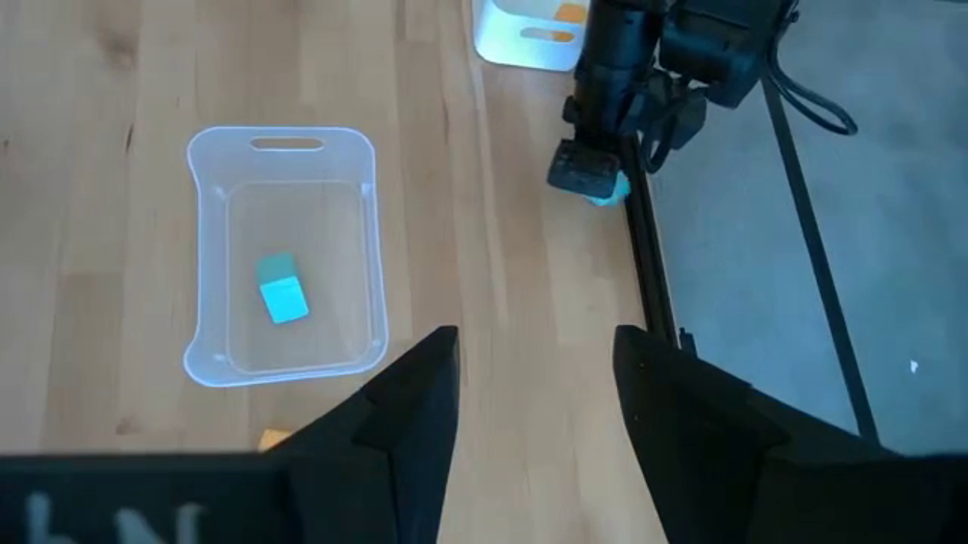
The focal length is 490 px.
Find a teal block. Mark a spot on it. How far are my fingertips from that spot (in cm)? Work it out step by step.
Where the fingertips would meet: pixel (531, 351), depth: about 10.9 cm
Teal block: pixel (280, 287), depth: about 40.5 cm
Ahead = object depth - fingertip depth = 40.5 - 10.9 = 29.6 cm
Right of the fingertips: about -18.0 cm
Down from the fingertips: about -0.3 cm
Straight-line distance = sqrt(ahead^2 + right^2 + down^2) = sqrt(29.6^2 + (-18.0)^2 + (-0.3)^2) = 34.6 cm
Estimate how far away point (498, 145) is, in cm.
51.9
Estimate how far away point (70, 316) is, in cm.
38.5
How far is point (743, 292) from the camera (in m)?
1.560
